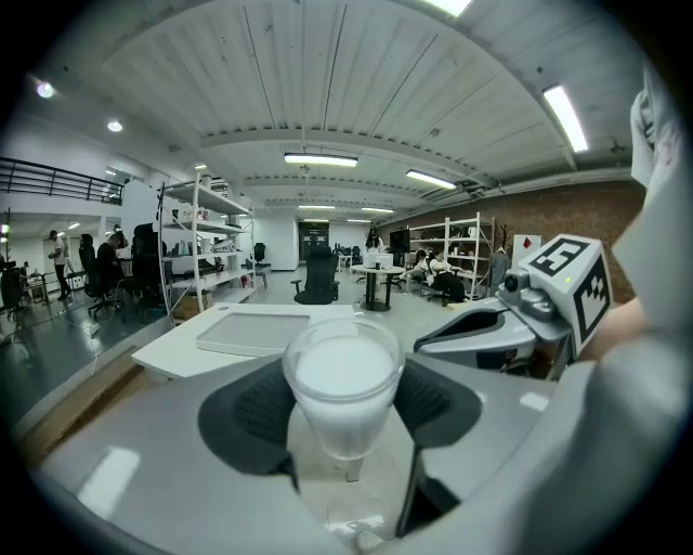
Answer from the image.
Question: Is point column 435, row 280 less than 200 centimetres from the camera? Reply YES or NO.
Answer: NO

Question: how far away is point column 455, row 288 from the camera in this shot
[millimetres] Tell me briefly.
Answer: Point column 455, row 288 lies at roughly 2912 millimetres from the camera.

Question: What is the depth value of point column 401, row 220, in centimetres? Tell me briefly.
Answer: From the viewpoint of this photo, point column 401, row 220 is 554.4 centimetres away.

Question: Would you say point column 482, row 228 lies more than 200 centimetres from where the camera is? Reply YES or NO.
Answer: YES

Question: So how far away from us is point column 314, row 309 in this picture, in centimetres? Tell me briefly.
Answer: The range from the camera to point column 314, row 309 is 79.4 centimetres.

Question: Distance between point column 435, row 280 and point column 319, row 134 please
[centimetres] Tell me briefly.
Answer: A string stretched from point column 435, row 280 to point column 319, row 134 would measure 324.7 centimetres.

